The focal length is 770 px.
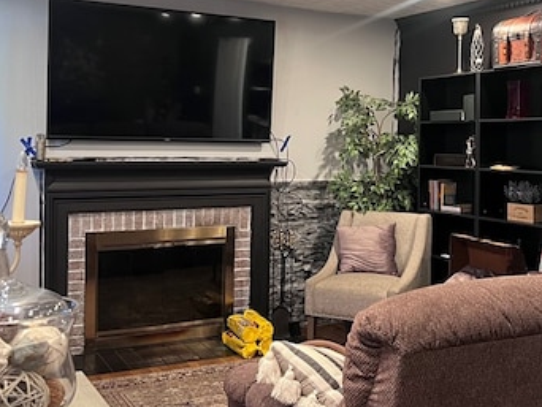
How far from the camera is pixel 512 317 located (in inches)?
72.3

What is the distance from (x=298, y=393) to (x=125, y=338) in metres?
3.42

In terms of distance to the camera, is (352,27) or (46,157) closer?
(46,157)

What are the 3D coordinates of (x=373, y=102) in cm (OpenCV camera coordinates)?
(79, -78, 582)

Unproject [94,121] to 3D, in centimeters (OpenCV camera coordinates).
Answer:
(-115, -54, 512)

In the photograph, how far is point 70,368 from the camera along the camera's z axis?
1194 mm

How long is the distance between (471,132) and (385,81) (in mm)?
985

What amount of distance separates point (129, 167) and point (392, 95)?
7.52 feet

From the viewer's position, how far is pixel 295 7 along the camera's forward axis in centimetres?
568

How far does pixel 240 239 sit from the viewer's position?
18.3 ft

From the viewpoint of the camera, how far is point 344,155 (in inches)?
229

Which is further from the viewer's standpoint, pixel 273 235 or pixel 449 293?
pixel 273 235

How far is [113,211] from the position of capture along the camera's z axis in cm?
519

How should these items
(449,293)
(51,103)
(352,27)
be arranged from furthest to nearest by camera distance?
(352,27) > (51,103) > (449,293)

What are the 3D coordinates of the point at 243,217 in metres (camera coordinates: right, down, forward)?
(-0.19, 0.10, 5.55)

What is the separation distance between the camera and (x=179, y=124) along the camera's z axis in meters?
5.39

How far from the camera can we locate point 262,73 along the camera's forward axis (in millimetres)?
5590

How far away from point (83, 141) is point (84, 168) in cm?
24

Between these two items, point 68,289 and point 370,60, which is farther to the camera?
point 370,60

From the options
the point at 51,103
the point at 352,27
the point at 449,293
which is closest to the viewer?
the point at 449,293

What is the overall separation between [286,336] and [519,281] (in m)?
3.78

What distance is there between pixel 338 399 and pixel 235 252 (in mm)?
3527

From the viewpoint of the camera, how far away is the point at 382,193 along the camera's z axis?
5709 millimetres
